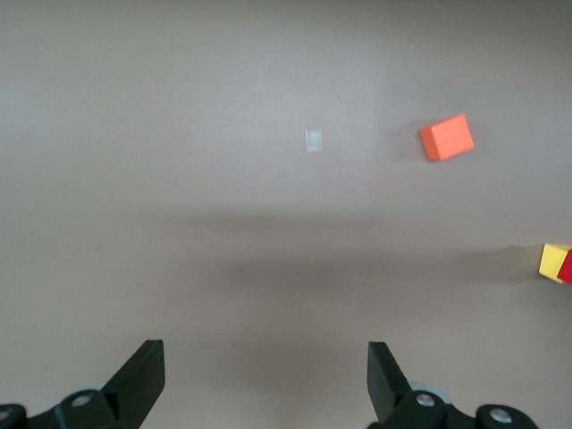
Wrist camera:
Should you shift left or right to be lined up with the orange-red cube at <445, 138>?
For the orange-red cube at <445, 138>, it's right.

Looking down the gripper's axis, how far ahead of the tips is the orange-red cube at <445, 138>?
Estimated 33.7 cm.

